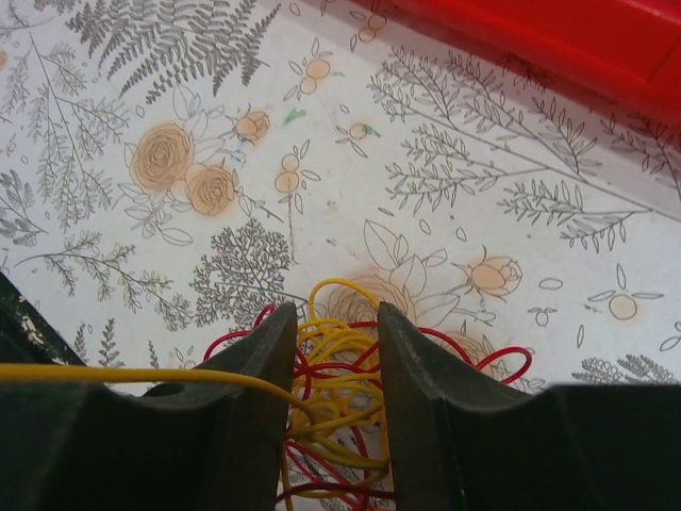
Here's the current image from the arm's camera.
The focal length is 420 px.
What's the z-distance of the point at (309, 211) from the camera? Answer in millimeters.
198
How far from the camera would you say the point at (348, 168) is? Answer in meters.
0.20
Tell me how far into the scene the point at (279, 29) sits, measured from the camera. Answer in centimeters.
22
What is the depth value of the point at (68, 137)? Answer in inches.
10
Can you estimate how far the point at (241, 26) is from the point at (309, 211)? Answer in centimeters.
12
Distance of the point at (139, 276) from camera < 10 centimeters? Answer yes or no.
No.
